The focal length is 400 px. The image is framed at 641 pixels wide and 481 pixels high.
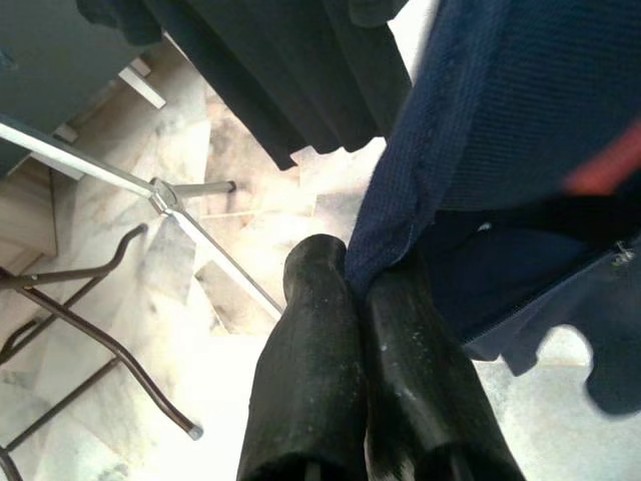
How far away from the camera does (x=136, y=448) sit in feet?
2.85

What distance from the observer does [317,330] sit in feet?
0.20

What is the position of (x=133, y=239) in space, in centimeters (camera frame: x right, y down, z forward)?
(-52.2, -1.0, 111.2)

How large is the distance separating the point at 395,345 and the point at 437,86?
40 millimetres

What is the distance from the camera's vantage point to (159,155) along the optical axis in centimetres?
121.8

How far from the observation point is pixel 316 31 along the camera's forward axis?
1.458 ft

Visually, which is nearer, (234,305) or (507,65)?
(507,65)

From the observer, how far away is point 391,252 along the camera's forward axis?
72mm

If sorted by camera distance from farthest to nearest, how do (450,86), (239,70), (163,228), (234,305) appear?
(163,228), (234,305), (239,70), (450,86)

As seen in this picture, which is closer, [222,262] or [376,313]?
[376,313]

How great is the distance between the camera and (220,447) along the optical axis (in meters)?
0.79

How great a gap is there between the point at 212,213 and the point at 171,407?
0.46m

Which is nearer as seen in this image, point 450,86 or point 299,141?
point 450,86

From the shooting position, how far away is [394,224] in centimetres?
6.9

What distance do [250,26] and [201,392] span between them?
70.6 centimetres

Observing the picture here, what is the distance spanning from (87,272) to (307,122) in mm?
575

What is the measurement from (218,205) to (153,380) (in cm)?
44.1

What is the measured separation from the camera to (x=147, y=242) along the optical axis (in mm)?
1083

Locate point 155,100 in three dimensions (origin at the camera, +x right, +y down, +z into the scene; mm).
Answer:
(-535, -465, 1289)

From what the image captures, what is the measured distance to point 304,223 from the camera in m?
0.89

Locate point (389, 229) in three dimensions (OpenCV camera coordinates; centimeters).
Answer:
(1.2, -0.2, 6.9)

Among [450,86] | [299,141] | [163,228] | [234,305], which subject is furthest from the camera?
[163,228]
